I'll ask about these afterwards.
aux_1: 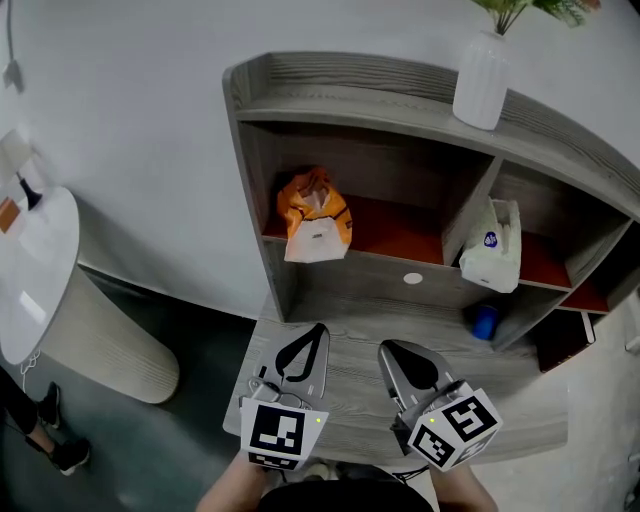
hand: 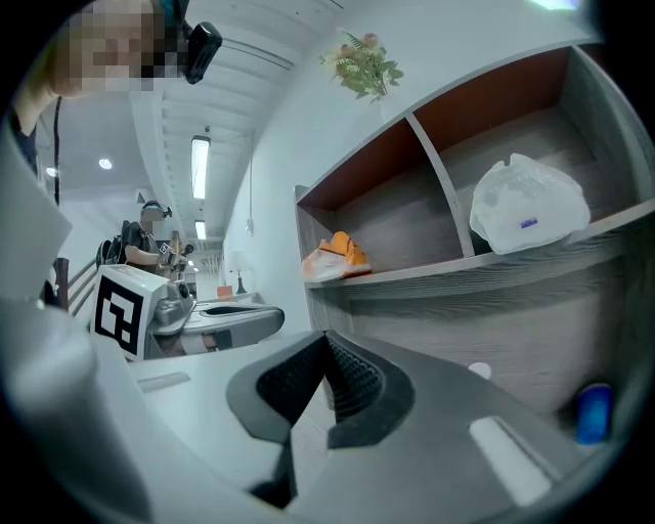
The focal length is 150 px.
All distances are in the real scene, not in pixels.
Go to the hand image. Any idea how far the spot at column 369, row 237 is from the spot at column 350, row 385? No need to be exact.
34 centimetres
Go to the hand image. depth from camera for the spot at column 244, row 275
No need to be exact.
135 centimetres
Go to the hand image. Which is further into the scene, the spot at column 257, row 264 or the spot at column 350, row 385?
The spot at column 257, row 264
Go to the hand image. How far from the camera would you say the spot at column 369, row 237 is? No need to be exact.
37 centimetres
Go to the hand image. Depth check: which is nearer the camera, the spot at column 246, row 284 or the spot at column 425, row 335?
The spot at column 425, row 335
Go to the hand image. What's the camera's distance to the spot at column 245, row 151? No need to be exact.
173 centimetres
